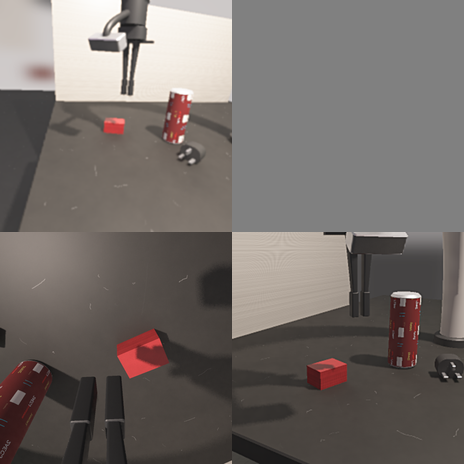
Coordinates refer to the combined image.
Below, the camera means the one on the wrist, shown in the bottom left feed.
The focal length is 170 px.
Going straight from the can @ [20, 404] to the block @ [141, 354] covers 142 mm.
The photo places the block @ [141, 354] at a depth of 204 mm.
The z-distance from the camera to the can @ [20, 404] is 178 mm.
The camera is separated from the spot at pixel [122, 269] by 189 mm.
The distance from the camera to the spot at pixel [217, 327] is 221 mm.
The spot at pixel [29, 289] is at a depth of 197 mm.
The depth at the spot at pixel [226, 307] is 209 mm.
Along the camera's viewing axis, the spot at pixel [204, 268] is 189 mm out.
